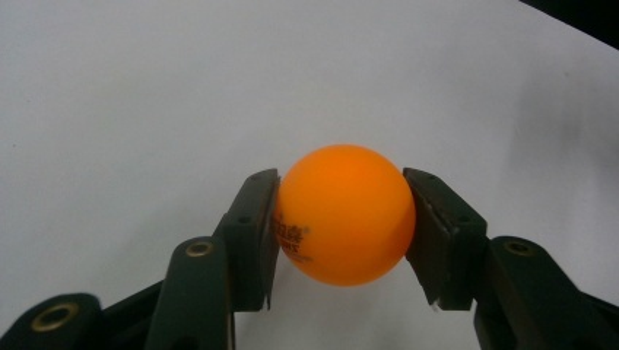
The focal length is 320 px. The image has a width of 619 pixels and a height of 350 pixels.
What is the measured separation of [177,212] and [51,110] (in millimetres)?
81

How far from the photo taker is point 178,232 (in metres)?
0.132

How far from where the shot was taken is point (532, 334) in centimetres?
4.9

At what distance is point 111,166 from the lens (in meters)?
0.140

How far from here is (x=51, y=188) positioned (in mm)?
130

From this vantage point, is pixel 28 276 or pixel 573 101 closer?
pixel 28 276

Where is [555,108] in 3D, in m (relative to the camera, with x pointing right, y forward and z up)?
(0.186, 0.235, 0.049)

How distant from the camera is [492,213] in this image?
0.172m

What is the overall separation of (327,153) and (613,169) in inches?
9.83

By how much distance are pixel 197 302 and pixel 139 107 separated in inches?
5.41

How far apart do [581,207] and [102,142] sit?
26.6cm

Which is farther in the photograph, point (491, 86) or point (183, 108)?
point (491, 86)

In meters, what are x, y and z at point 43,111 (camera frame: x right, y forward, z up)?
(-0.124, 0.146, 0.029)

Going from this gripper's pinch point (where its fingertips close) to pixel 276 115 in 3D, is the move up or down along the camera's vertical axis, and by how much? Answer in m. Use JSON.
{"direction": "up", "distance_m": 0.039}

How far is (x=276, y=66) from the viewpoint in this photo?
19.5cm

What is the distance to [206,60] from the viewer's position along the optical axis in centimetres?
18.5

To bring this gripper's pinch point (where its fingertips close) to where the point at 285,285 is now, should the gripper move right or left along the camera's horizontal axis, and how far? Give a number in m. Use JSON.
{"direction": "left", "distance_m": 0.020}

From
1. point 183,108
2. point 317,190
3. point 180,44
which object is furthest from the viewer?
point 180,44

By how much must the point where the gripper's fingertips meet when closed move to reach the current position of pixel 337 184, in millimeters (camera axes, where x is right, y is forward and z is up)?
(-5, -49, 5)

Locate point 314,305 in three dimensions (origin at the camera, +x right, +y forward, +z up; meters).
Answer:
(0.003, 0.128, -0.053)

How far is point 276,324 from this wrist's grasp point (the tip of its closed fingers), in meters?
0.057

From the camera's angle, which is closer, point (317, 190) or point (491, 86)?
point (317, 190)

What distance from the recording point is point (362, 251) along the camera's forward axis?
0.210 ft

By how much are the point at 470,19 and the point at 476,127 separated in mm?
131

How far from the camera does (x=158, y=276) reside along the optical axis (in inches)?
4.79

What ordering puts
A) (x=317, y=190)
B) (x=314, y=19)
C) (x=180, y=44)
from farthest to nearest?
(x=314, y=19)
(x=180, y=44)
(x=317, y=190)

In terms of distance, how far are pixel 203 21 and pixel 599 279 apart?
0.891 feet
